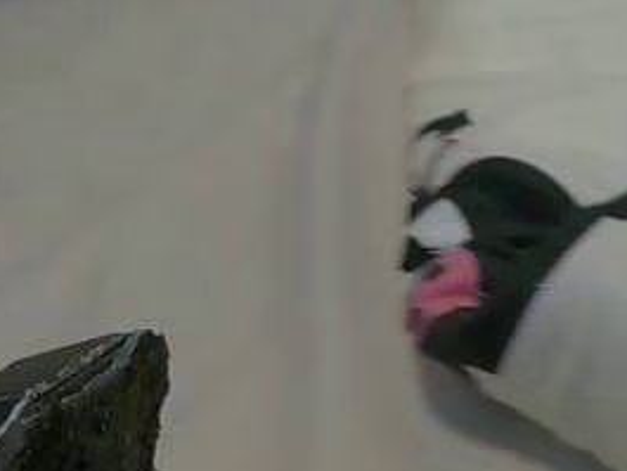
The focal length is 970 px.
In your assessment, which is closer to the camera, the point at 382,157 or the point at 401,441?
the point at 401,441

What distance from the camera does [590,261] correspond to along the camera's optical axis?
279mm

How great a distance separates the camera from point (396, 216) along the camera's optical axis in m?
0.461

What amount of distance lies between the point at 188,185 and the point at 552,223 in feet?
0.887

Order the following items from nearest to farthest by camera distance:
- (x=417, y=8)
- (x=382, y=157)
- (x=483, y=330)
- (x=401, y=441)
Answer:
(x=483, y=330)
(x=401, y=441)
(x=382, y=157)
(x=417, y=8)

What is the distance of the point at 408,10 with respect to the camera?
644 millimetres

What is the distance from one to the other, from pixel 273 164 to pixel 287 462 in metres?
0.218

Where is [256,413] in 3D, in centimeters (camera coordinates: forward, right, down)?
(39.3, -2.3, 7.2)

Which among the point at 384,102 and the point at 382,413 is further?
the point at 384,102

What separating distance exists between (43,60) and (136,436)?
2.421 feet

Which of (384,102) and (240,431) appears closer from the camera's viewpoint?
(240,431)

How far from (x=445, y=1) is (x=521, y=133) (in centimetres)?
17.1

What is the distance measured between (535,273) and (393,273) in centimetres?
13.8

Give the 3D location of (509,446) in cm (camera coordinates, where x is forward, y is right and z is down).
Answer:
(33.5, 6.8, 7.4)

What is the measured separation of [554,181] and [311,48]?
13.21 inches

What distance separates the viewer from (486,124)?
409 millimetres

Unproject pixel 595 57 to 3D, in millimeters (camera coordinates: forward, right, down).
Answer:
(427, 124, -78)

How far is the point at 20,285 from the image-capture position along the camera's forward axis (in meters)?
0.531

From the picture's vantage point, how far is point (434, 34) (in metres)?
0.516

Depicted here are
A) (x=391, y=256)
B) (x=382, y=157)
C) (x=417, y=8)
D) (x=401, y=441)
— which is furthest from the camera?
(x=417, y=8)

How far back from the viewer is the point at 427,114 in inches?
17.73

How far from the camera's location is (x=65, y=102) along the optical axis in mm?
739

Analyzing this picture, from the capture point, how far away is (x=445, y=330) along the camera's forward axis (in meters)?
0.321
